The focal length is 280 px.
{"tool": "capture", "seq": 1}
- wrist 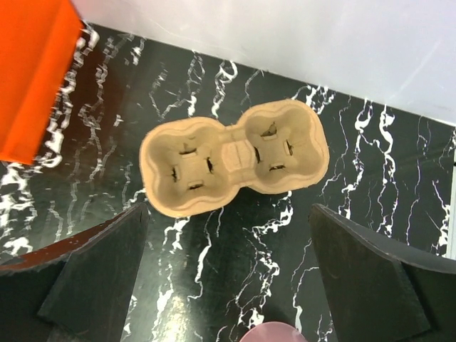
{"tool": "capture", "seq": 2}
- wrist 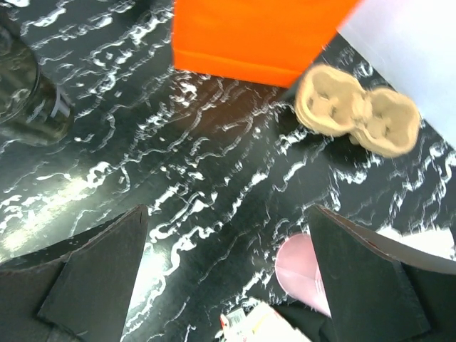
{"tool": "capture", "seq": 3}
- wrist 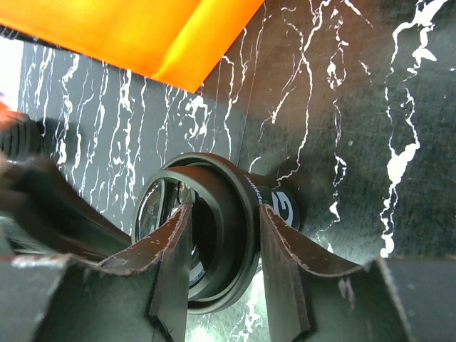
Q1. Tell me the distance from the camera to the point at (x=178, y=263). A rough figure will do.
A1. 9 centimetres

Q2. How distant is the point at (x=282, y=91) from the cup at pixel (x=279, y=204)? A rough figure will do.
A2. 10 centimetres

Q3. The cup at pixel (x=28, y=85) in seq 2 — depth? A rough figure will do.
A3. 22 centimetres

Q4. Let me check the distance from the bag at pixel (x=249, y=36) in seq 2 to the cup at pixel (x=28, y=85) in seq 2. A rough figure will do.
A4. 27 centimetres

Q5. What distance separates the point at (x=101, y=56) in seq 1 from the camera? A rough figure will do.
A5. 39 centimetres

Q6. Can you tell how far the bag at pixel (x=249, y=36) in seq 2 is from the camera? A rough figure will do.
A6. 38 centimetres

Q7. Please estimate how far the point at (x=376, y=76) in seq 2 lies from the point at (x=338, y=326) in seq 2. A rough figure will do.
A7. 58 centimetres

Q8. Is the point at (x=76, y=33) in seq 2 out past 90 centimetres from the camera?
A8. nope

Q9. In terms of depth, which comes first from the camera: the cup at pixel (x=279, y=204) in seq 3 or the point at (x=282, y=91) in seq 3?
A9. the cup at pixel (x=279, y=204) in seq 3

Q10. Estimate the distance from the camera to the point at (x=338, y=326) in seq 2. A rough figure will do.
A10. 11 centimetres

